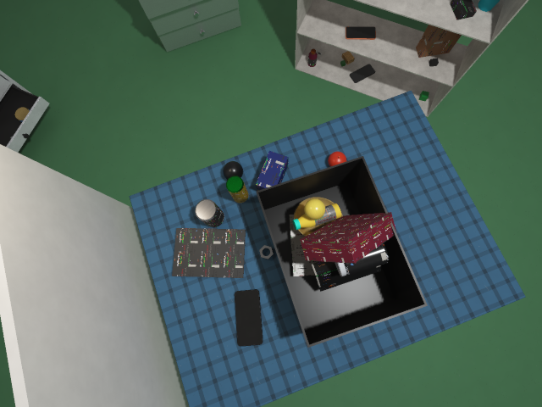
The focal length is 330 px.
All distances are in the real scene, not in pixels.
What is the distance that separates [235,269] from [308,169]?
1.334 feet

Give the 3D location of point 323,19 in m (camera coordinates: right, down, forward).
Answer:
(0.281, -0.975, 1.732)

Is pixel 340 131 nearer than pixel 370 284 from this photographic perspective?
No

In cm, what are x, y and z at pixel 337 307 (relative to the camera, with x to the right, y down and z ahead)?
(20.1, 31.4, 98.5)

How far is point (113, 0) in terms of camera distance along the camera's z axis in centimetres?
220.3

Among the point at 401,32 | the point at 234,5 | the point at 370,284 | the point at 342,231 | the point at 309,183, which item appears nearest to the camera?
the point at 342,231

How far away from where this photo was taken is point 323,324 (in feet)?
3.190

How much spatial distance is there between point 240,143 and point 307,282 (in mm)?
1130

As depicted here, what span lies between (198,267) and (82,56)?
1.873 meters

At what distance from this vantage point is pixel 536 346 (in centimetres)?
160.1

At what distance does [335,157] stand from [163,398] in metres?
0.874

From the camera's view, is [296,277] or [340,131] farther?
[340,131]

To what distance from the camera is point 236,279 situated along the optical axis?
1.020m

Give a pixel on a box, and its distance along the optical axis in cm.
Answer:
(348, 238), 70.9 cm

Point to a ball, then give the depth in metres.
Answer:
(232, 170), 1.035 metres

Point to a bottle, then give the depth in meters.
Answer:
[327,216], 0.906 meters

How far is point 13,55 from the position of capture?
2135 mm

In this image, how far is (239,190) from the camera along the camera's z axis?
0.948 metres

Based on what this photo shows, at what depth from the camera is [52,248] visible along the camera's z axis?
0.698 meters

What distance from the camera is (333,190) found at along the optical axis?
1.070m

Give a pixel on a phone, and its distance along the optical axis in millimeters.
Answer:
[248, 318], 984 millimeters
